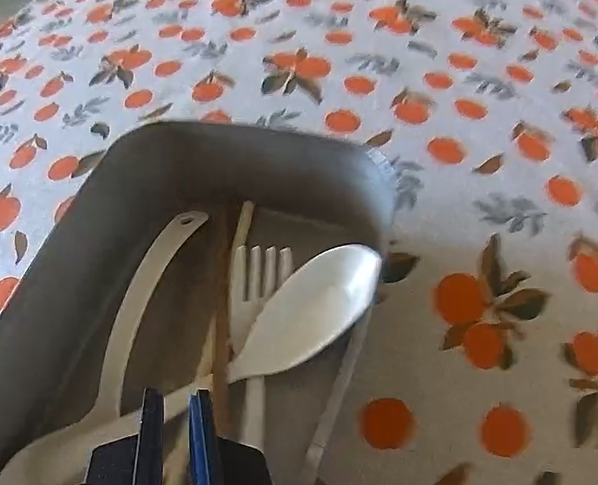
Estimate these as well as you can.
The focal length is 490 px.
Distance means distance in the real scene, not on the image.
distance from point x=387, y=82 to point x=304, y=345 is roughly 0.193 meters
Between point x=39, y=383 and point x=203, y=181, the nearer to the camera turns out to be point x=39, y=383.
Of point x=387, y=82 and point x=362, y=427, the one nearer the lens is point x=362, y=427.
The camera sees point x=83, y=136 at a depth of 0.292 meters.
